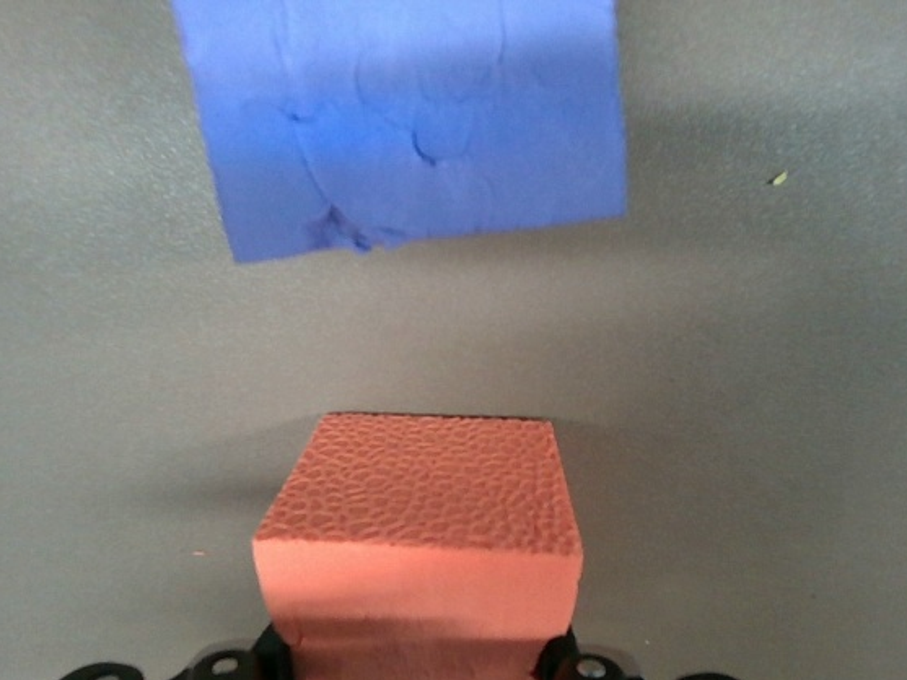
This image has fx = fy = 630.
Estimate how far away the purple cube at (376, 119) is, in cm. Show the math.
Actual span ≈ 5.9 cm
Edges: (202, 132), (621, 102)
Apparent span = sqrt((621 - 202)^2 + (132 - 102)^2) = 420 px
Distance from the camera = focal length * actual span / apparent span = 630 * 5.9 / 420 = 8.8 cm
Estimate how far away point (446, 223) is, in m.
0.092
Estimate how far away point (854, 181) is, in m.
0.148
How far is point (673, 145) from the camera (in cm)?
14.5
